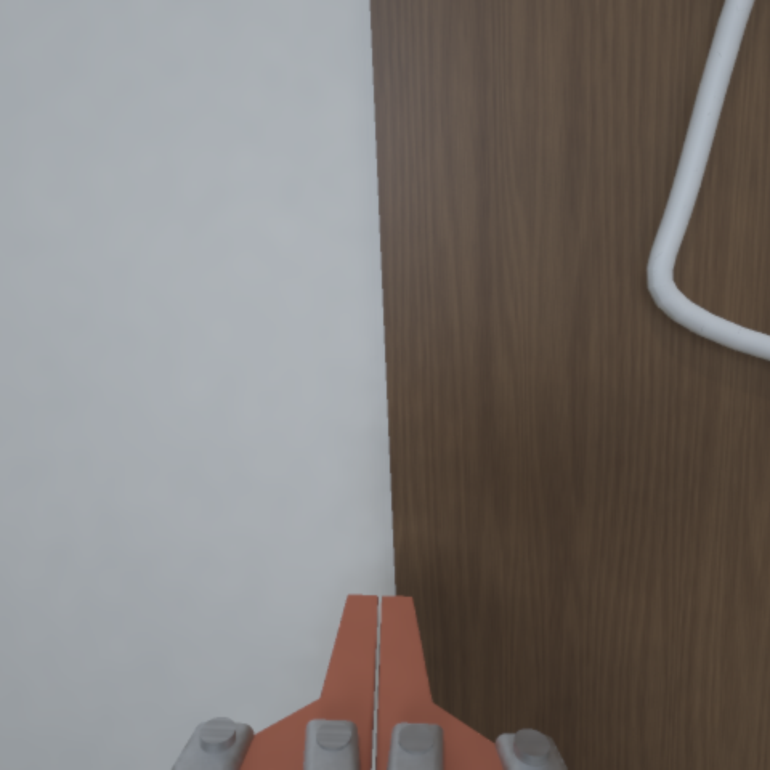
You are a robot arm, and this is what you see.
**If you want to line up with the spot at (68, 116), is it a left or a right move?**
Left.

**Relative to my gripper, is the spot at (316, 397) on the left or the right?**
Left.

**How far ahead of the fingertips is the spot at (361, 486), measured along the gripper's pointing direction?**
61 mm.

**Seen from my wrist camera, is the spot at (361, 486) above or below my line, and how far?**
Up by 10 mm.

